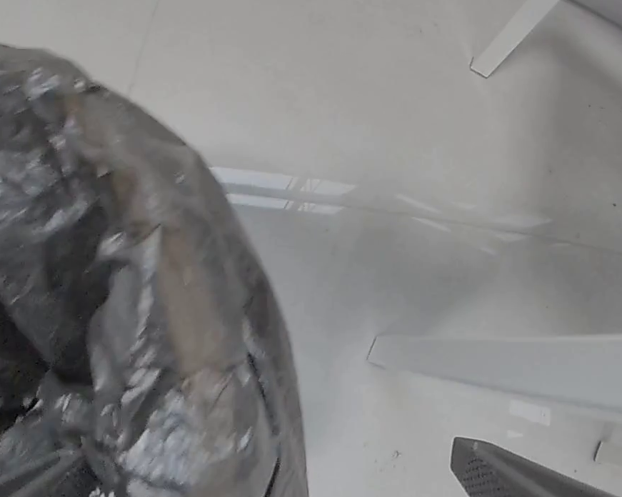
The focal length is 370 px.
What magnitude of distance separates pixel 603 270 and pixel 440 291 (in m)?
0.251

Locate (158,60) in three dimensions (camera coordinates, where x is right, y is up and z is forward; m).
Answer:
(-0.161, 0.206, 0.356)

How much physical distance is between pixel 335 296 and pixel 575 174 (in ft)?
1.195

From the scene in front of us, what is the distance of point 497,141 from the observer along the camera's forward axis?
411mm

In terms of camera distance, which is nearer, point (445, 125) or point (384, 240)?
point (384, 240)

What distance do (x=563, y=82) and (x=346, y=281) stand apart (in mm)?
446

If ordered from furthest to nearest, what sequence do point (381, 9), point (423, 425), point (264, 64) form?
point (381, 9) > point (264, 64) > point (423, 425)

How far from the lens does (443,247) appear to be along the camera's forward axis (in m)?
0.370

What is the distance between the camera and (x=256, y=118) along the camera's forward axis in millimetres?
361

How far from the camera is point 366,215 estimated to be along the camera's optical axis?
36.1cm

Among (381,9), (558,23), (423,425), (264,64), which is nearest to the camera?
(423,425)

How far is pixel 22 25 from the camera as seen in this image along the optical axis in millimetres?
336

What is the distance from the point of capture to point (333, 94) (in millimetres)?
382

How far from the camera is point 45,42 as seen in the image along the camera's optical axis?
1.108 feet

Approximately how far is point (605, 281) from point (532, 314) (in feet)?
0.455

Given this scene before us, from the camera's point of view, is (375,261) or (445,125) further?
(445,125)

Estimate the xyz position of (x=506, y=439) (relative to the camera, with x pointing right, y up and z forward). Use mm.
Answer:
(213, -199, 345)

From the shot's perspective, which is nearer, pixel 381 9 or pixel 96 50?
pixel 96 50

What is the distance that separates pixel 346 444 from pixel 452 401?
0.374 feet

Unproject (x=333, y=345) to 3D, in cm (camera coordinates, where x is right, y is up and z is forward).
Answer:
(2.2, -8.7, 33.1)

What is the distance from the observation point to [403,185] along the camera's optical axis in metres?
0.375

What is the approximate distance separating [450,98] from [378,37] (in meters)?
0.111

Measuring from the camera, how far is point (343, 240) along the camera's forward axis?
35.2cm
